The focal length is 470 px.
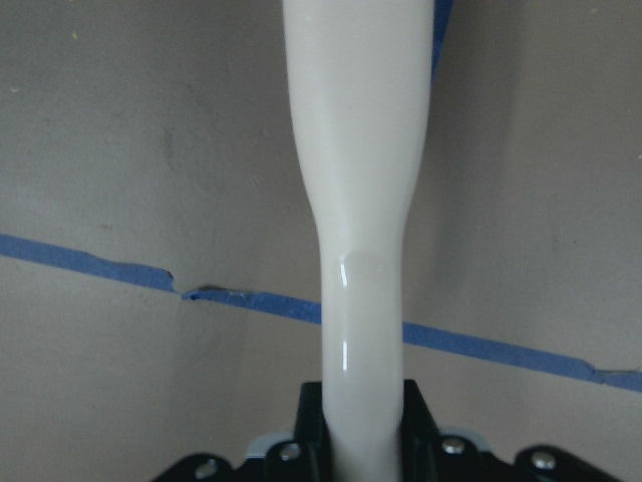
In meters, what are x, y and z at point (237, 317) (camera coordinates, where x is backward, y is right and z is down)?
(-0.209, -0.038, 0.034)

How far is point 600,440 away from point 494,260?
0.11m

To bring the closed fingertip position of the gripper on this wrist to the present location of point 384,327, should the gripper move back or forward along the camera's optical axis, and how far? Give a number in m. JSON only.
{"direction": "back", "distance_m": 0.035}

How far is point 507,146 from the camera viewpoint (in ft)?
0.60

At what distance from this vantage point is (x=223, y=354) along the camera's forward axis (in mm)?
214

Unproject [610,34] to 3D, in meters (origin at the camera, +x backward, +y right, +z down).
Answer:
(-0.169, 0.105, -0.076)

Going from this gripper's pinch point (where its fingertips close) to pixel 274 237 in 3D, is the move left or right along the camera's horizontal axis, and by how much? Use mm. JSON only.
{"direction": "left", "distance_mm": 33}

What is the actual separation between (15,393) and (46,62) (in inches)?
6.13

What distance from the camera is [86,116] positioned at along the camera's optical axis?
187mm

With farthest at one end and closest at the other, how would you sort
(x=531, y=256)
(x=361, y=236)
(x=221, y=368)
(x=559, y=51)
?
(x=221, y=368), (x=531, y=256), (x=559, y=51), (x=361, y=236)

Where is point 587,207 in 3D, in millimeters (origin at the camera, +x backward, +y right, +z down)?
(-187, 107, -14)

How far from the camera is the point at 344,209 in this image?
0.12 metres

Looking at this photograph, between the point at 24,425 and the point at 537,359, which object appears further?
the point at 24,425

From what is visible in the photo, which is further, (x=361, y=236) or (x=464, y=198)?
(x=464, y=198)

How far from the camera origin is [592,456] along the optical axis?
0.722 ft

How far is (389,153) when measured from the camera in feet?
0.40

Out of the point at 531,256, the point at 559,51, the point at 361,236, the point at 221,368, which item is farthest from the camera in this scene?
the point at 221,368

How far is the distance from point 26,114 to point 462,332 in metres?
0.20

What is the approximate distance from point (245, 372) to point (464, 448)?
126 millimetres

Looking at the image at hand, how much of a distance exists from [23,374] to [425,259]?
19.7 cm

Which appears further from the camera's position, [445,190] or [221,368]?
[221,368]

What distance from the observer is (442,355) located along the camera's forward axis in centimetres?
20.9

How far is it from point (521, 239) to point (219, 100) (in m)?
0.13

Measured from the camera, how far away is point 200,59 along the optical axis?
0.587 feet

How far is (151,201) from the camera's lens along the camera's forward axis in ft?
0.64

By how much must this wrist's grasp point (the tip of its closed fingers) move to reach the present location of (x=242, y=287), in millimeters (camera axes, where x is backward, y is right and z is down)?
(-44, -47, -38)

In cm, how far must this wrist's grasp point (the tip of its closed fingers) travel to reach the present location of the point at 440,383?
6.8
